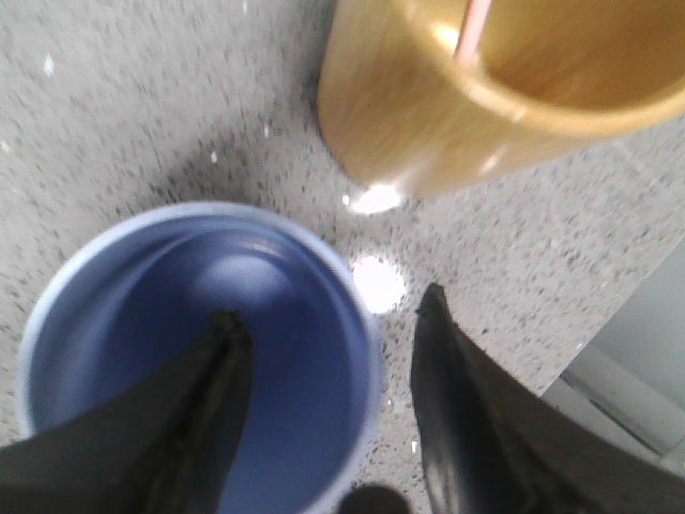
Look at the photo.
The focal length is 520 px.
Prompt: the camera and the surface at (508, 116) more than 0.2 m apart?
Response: No

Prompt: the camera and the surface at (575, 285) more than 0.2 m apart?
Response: Yes

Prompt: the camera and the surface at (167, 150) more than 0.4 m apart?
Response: No

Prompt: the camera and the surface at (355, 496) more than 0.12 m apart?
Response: Yes

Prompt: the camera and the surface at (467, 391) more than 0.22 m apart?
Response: No

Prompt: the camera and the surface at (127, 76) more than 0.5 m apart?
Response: No

